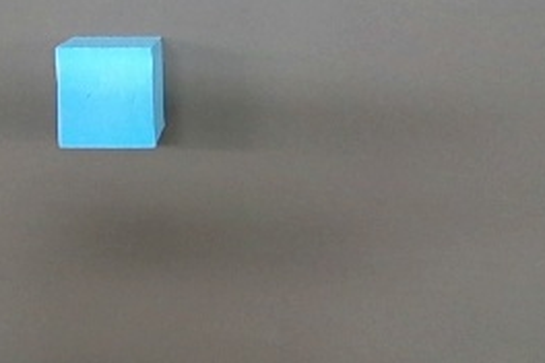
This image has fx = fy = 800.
To grasp the light blue block, what opening width is needed? Give it in cm. A rough figure will do. Don't use digits. Six centimetres
